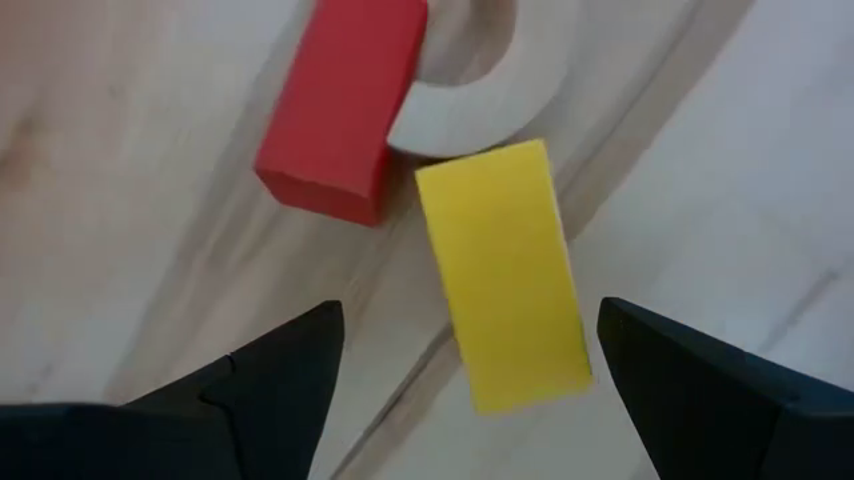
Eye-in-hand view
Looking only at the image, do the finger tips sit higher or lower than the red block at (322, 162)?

Lower.

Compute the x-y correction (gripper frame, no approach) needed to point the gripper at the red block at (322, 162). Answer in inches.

Left: 1.4 in / up: 1.5 in.

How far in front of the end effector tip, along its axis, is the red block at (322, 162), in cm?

0.6 cm.

